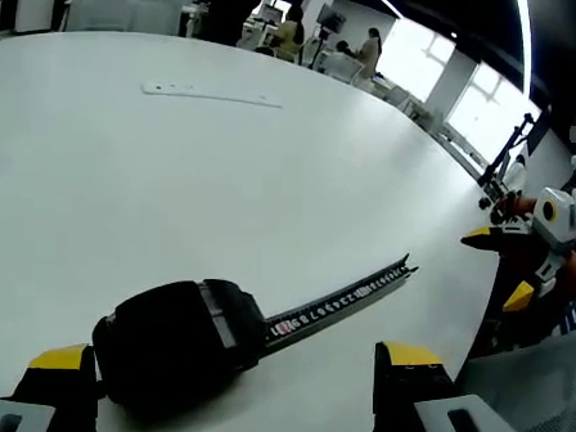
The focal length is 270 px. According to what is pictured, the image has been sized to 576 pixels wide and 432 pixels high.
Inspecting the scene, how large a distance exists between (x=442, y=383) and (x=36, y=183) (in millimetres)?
318

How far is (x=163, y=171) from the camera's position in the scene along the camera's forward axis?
0.26 metres

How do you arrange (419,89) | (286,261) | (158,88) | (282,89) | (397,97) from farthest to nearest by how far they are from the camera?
(419,89) > (397,97) > (282,89) > (158,88) > (286,261)

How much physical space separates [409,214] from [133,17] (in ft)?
3.49

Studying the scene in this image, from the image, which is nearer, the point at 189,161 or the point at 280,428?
the point at 280,428

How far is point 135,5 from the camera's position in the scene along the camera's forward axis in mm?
652

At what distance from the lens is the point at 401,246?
0.37 m

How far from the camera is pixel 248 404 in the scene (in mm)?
148

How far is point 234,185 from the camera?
298 mm

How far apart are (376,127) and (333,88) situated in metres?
0.34

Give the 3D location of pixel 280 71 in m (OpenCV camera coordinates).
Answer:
(-0.011, -0.513, 0.873)

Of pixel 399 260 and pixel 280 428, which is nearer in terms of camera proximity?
pixel 280 428

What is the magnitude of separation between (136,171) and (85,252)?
111 millimetres

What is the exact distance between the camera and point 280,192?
1.079 feet

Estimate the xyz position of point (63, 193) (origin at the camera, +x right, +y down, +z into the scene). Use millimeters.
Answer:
(-199, -20, 183)

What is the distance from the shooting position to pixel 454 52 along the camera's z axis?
12.885 feet

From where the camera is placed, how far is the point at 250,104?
0.49 m

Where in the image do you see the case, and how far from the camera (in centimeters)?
(172, 340), 8.0 centimeters
